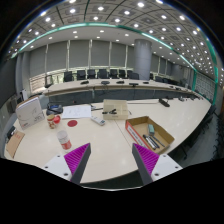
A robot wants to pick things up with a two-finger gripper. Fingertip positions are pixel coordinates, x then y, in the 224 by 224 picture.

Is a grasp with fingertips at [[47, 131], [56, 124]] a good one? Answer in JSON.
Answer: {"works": false, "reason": "finger_hits_object"}

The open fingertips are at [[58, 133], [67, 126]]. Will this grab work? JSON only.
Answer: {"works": false, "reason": "misses"}

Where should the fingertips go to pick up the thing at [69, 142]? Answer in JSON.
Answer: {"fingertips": [[53, 128], [62, 121]]}

